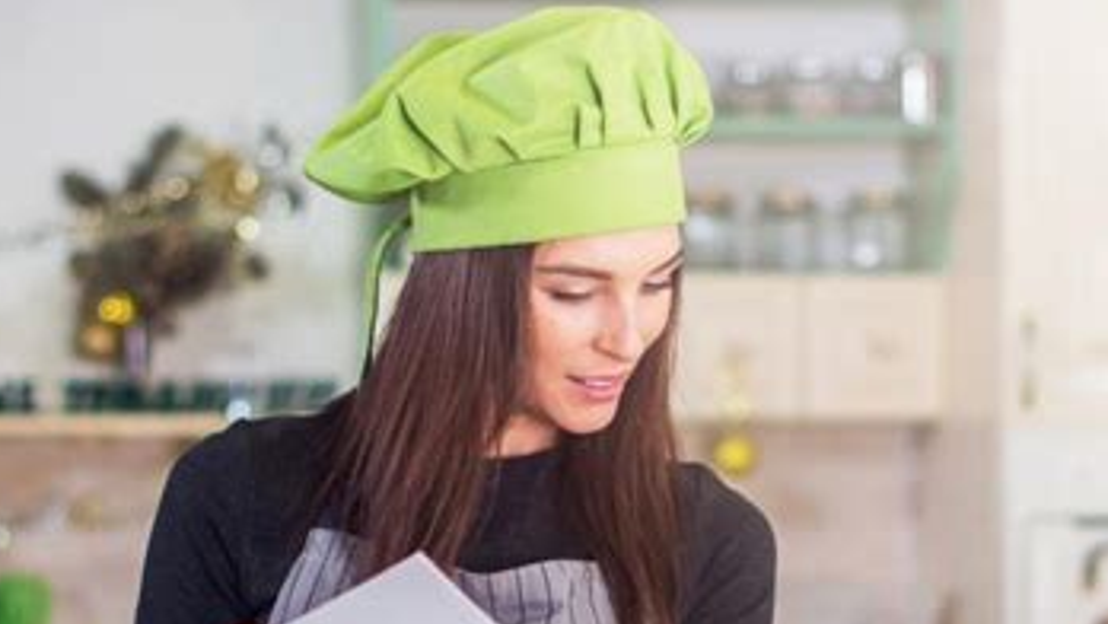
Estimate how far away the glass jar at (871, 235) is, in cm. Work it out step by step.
Opposite edges: (874, 188), (874, 271)
True size ≈ 12.4 cm
Size in pixels = 271 − 188 = 83 px
Focal length ≈ 2990 px
Depth = focal length × true size ÷ size in pixels = 2990 × 12.4 ÷ 83 = 446.7 cm
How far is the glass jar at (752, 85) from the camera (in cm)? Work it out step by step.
Opposite edges: (713, 88), (791, 88)
True size ≈ 11.6 cm
Size in pixels = 791 − 713 = 78 px
Depth = focal length × true size ÷ size in pixels = 2990 × 11.6 ÷ 78 = 444.7 cm
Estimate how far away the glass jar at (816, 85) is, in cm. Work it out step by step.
Opposite edges: (812, 59), (812, 118)
True size ≈ 8.7 cm
Size in pixels = 118 − 59 = 59 px
Depth = focal length × true size ÷ size in pixels = 2990 × 8.7 ÷ 59 = 440.9 cm
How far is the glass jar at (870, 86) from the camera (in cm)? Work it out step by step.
Opposite edges: (872, 57), (871, 117)
True size ≈ 8.8 cm
Size in pixels = √((872 − 871)² + (117 − 57)²) = 60 px
Depth = focal length × true size ÷ size in pixels = 2990 × 8.8 ÷ 60 = 438.5 cm
